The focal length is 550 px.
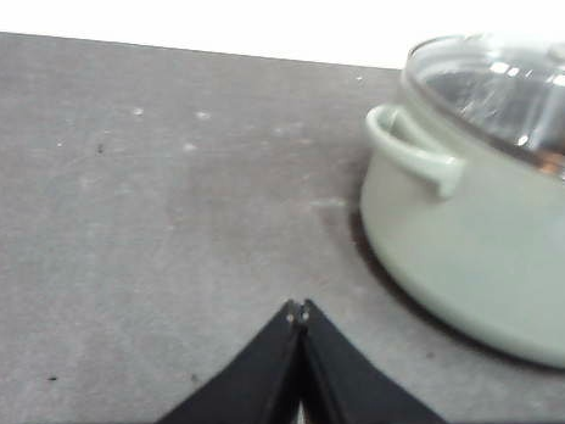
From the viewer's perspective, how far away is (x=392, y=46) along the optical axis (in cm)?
79.7

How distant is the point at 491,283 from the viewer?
31.3cm

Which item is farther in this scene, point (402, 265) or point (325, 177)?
point (325, 177)

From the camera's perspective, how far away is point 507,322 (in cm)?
31.9

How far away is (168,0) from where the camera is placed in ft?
2.312

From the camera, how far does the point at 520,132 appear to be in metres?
0.441

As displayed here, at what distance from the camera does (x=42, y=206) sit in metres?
0.410

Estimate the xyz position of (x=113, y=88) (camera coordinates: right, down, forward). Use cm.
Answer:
(-17.9, -13.1, 59.3)

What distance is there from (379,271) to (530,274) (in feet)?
0.413

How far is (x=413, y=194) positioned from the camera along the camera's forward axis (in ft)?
1.101

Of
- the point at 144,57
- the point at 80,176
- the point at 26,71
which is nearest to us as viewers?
the point at 80,176

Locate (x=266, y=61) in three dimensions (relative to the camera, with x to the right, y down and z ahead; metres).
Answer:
(-0.022, -0.200, 0.733)

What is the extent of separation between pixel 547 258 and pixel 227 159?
0.299 metres

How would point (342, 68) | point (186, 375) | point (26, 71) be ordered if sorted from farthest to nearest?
point (342, 68) → point (26, 71) → point (186, 375)

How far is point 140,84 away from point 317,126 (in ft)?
0.651

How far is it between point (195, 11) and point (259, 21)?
0.086 m

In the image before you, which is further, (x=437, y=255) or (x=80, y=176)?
(x=80, y=176)

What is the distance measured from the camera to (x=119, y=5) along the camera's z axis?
69.7 centimetres

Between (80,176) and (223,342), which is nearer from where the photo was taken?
(223,342)

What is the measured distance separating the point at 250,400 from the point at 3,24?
73.3cm

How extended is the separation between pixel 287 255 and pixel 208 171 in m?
0.126

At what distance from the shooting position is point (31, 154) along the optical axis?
0.464 m

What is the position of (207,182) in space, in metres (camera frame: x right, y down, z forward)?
(-0.064, -0.025, 0.472)
